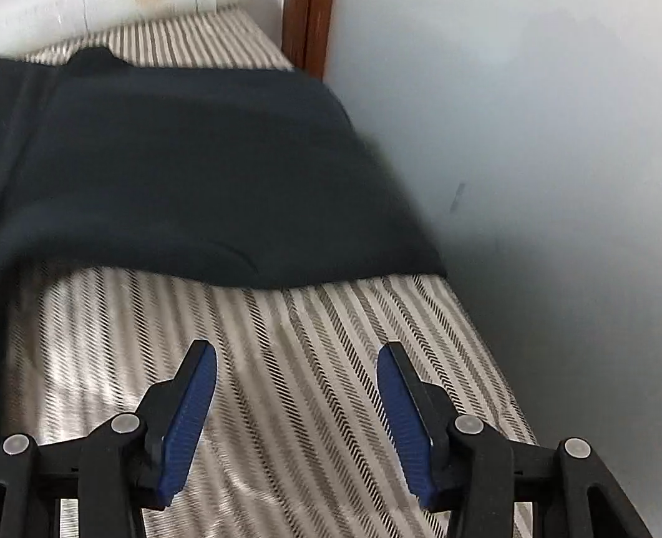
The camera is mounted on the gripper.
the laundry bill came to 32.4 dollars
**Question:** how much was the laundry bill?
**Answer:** the laundry bill was 32.4 dollars.

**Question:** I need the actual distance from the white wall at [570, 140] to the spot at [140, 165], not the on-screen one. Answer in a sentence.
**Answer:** The Euclidean distance from the white wall at [570, 140] to the spot at [140, 165] measures 24.7 cm.

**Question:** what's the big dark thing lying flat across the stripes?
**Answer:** a piece of black cloth

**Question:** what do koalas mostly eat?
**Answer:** eucalyptus leaves

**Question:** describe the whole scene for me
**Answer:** a black piece of cloth is spread over a beige and dark striped fabric surface, next to a pale wall on the right. a strip of reddish-brown wood shows near the top. two black gripper fingers with blue pads reach in from the bottom.

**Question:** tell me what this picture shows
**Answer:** a two-fingered gripper with blue pads is over a striped fabric surface with a black cloth laid across it.

